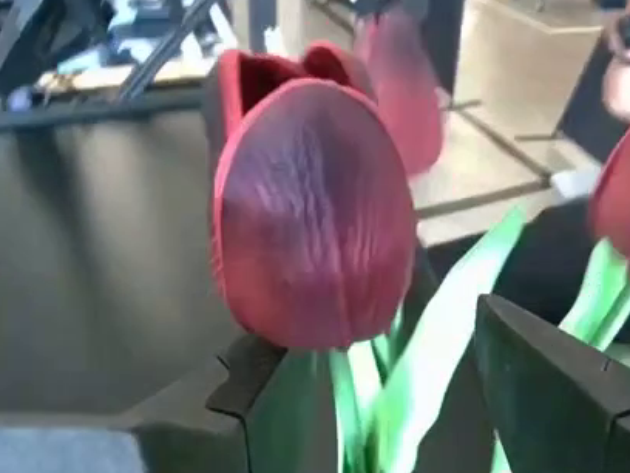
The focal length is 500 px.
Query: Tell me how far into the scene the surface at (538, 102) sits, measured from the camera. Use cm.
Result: 298.2
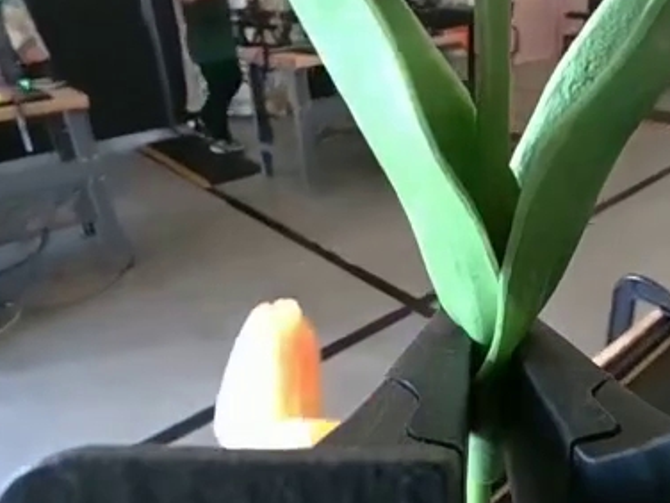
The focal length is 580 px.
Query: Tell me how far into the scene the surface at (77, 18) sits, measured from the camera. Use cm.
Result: 471.4
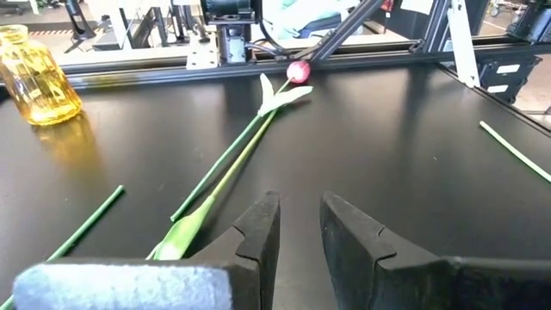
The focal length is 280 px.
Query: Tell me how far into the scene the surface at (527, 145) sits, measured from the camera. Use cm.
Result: 32.5
